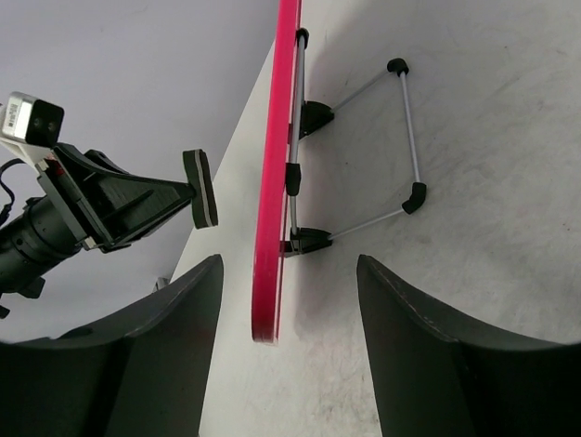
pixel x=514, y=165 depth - 23.2 centimetres.
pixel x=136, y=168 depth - 66.1 centimetres.
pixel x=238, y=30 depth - 63.5 centimetres.
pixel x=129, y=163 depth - 65.2 centimetres.
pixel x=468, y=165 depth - 25.9 centimetres.
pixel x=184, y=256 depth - 68.8 centimetres.
